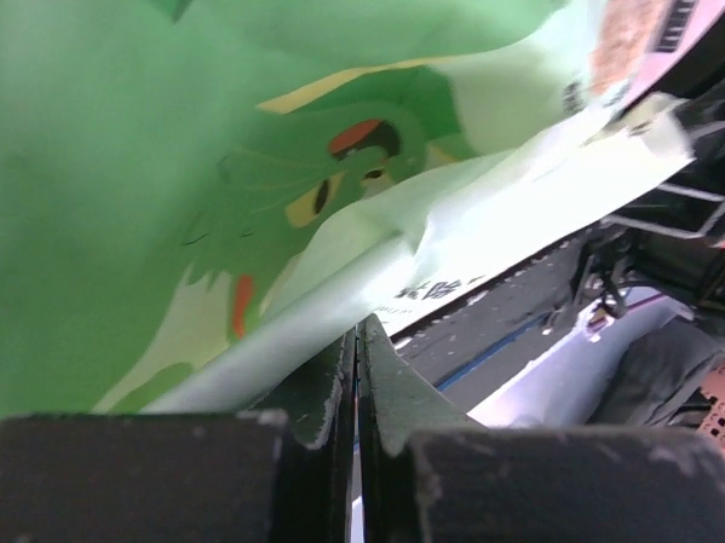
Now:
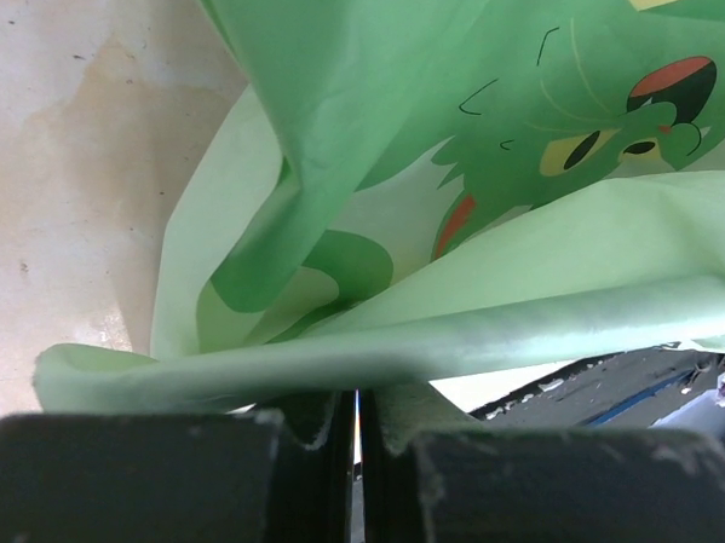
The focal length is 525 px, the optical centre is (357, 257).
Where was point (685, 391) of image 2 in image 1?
[546, 332]
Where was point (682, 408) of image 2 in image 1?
[552, 348]
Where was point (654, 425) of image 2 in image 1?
[528, 367]
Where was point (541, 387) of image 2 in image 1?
hidden
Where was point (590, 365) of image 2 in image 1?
[435, 321]
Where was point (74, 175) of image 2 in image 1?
out of view
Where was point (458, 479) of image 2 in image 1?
on the gripper
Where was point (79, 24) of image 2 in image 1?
out of view
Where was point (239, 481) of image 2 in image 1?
on the gripper
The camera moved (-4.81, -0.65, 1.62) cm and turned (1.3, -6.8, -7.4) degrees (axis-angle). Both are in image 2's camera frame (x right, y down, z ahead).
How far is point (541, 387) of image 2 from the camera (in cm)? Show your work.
Same point in image 1: hidden, so can't triangulate
Depth by eye ≈ 25.9 cm
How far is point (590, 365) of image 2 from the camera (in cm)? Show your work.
Same point in image 1: (435, 321)
Lens distortion: small
With the camera's turn undone = (435, 321) rotated by (-1.3, 6.8, 7.4) degrees = (490, 349)
Disparity in x = 490 - 590 = -100 px
Pixels from centre = 490 - 357 = 133 px
Depth = (focal length * move right - pixels from centre * move ahead) / disparity = (525 * (-4.81) - 133 * 1.62) / (-100) = (-2525.25 - 215.46) / (-100) = -2740.71 / (-100) = 27.4 cm
